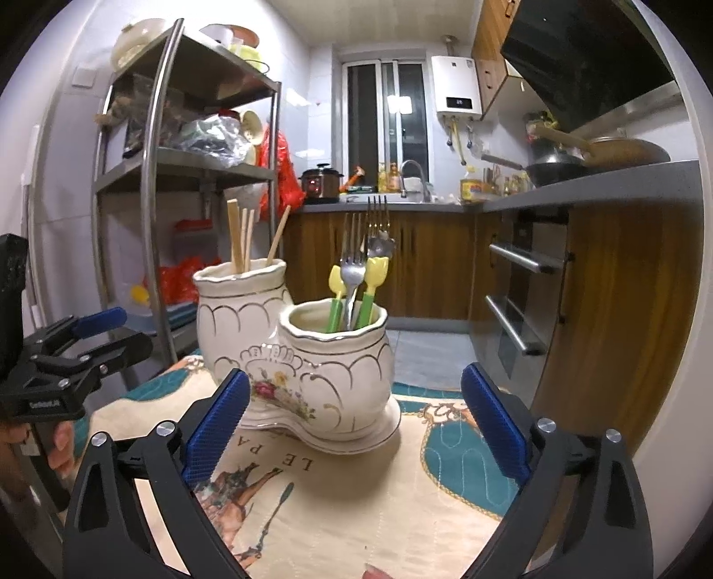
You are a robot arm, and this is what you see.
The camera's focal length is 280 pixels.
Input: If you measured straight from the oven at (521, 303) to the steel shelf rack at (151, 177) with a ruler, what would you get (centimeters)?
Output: 101.7cm.
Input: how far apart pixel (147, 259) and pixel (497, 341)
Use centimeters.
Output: 114.3cm.
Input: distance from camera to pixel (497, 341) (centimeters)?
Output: 96.0cm.
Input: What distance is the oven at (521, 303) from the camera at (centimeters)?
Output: 72.8cm.
